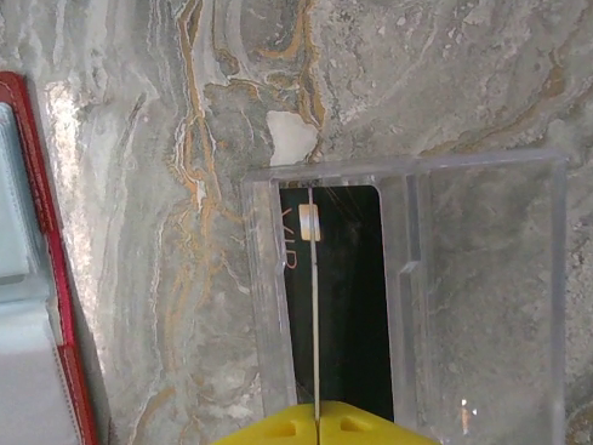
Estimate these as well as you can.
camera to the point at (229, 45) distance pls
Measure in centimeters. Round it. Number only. 17
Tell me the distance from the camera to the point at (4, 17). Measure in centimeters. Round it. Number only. 17
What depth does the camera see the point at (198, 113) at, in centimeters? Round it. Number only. 17
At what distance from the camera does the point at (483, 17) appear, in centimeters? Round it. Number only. 16
